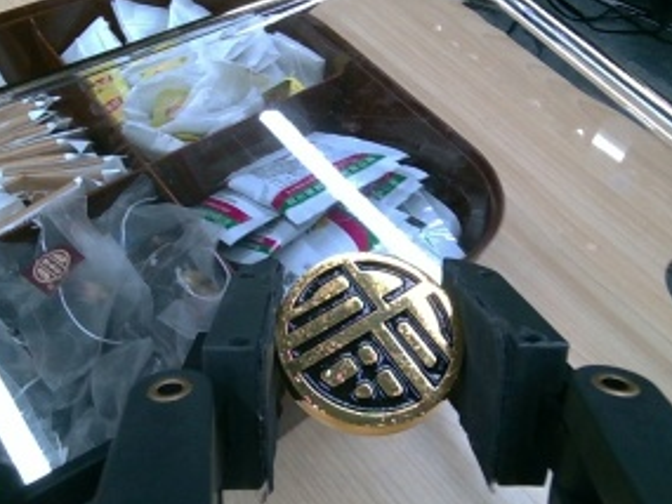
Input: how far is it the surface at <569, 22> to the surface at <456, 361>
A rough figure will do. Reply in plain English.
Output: They're about 179cm apart.
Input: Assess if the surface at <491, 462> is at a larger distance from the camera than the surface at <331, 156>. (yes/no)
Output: no
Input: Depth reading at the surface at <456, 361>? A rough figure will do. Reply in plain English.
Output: 9cm or so.
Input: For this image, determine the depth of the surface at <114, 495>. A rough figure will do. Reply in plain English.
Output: It's about 5cm away.
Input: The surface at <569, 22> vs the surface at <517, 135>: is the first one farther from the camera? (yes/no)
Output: yes
